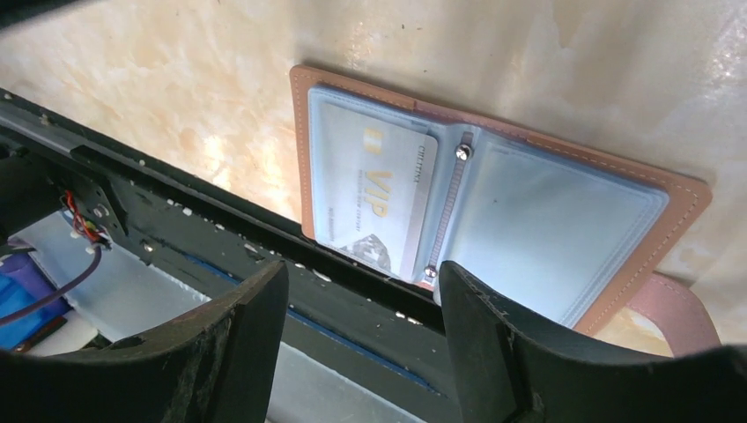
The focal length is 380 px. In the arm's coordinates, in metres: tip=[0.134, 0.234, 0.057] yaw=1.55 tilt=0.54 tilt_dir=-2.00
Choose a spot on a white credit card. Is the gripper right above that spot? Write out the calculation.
White credit card: pixel (374, 162)
Going straight down, the gripper lands at: (404, 214)
Offset right in the image ≈ -0.015 m
Offset up in the image ≈ 0.024 m
Image right, in the arm's axes = (cos(yaw), sin(yaw)) = (cos(1.55), sin(1.55)) = (0.021, 1.000)
Image up, in the arm's axes = (-sin(yaw), cos(yaw)) = (-1.000, 0.021)
Move = offset right × image right + offset up × image up = -0.015 × (0.021, 1.000) + 0.024 × (-1.000, 0.021) = (-0.024, -0.014) m
Target = tip + move = (0.134, 0.234) + (-0.024, -0.014) = (0.110, 0.220) m
Distance to move = √((-0.024)² + (-0.014)²) = 0.028 m
Lined up (within 0.02 m)? 0.028 ≥ 0.02, so no
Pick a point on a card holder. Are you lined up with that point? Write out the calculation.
Card holder: pixel (548, 213)
Going straight down, the gripper lands at: (404, 214)
Offset right in the image ≈ 0.057 m
Offset up in the image ≈ 0.022 m
Image right, in the arm's axes = (cos(yaw), sin(yaw)) = (cos(1.55), sin(1.55)) = (0.021, 1.000)
Image up, in the arm's axes = (-sin(yaw), cos(yaw)) = (-1.000, 0.021)
Move = offset right × image right + offset up × image up = 0.057 × (0.021, 1.000) + 0.022 × (-1.000, 0.021) = (-0.021, 0.057) m
Target = tip + move = (0.134, 0.234) + (-0.021, 0.057) = (0.113, 0.291) m
Distance to move = √((-0.021)² + 0.057²) = 0.061 m
Lined up (within 0.02 m)? 0.061 ≥ 0.02, so no
